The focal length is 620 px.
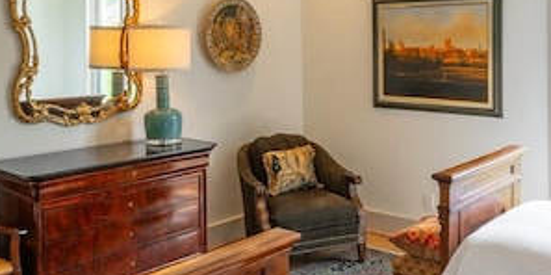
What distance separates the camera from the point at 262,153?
4.70m

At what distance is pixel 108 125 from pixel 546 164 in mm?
2913

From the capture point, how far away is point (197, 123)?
4.66m

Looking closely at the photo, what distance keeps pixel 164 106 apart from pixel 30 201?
1.08 metres

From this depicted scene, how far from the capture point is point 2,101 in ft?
11.7

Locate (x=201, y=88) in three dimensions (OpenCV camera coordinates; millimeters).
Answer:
(-554, -375, 4664)

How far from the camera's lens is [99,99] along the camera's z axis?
13.2 ft

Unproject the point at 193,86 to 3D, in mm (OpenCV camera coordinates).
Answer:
(-603, -385, 4614)

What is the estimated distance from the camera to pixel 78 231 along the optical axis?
11.0 feet

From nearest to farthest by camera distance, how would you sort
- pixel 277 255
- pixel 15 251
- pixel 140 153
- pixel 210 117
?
pixel 277 255
pixel 15 251
pixel 140 153
pixel 210 117

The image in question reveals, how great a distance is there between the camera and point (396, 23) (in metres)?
4.73

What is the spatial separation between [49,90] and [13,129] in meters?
0.30

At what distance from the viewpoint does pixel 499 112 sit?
13.9ft

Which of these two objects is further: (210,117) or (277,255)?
(210,117)

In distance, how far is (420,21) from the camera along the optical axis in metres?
4.59

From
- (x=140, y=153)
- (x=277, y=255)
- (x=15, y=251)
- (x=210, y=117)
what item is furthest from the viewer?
(x=210, y=117)

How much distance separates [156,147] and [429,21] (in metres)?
2.20

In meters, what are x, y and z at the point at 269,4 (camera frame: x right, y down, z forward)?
(-0.04, -1.11, 5.11)

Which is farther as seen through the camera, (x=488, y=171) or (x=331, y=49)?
(x=331, y=49)

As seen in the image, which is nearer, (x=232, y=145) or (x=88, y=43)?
(x=88, y=43)

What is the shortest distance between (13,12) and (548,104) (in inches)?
132

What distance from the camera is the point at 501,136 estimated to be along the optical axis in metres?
4.27

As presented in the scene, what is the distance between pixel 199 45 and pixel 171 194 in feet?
4.31
